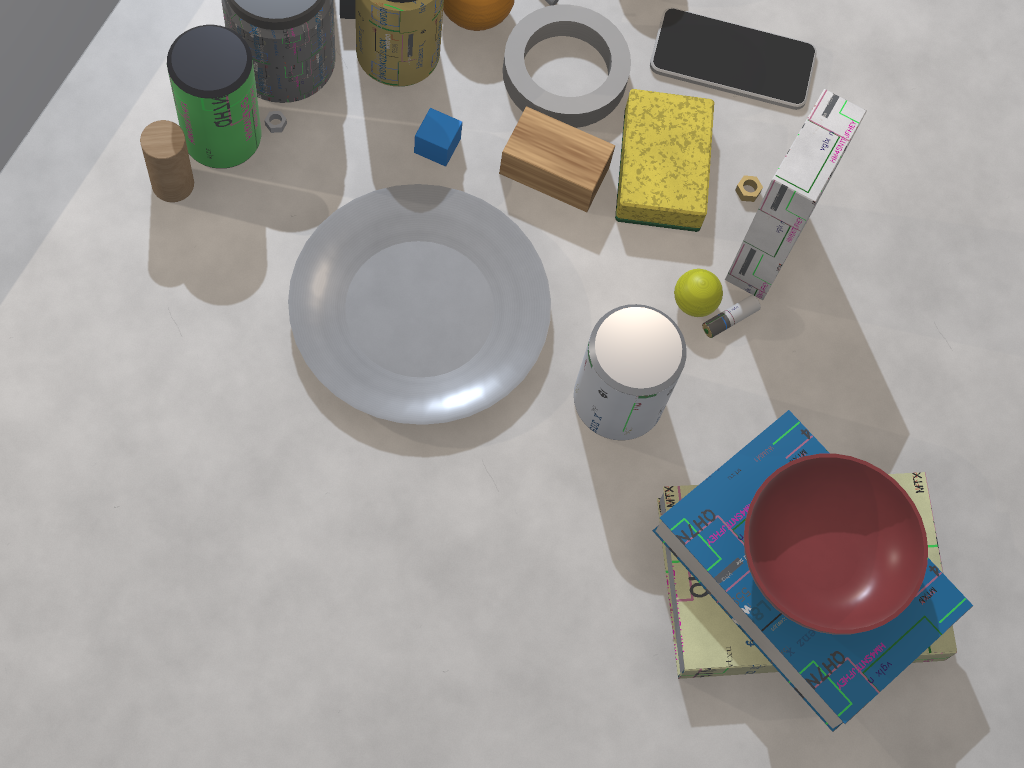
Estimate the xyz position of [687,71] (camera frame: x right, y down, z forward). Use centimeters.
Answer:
(15.3, -27.3, 145.9)

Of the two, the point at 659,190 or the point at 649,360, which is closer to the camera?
the point at 649,360

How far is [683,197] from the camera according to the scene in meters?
1.385

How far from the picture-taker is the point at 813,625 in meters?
1.184

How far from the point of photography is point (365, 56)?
141.2 centimetres

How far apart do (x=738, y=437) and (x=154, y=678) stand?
1.619 ft

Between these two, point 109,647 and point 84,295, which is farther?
point 84,295

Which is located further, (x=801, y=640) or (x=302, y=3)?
(x=302, y=3)

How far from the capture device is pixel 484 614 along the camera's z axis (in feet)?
4.196

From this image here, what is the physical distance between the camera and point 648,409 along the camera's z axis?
127.4 cm

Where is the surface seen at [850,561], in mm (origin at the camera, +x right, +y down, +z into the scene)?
(252, 132, 1244)

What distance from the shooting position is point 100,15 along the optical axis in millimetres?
1812

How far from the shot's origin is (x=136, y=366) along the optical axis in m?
1.329

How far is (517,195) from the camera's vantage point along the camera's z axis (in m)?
1.411

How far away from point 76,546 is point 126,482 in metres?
0.062

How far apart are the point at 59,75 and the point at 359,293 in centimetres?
60.9

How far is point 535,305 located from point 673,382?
164 mm

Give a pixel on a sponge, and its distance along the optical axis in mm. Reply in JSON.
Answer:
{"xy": [665, 160], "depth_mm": 1396}

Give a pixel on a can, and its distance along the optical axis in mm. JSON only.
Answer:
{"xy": [629, 371], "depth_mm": 1242}
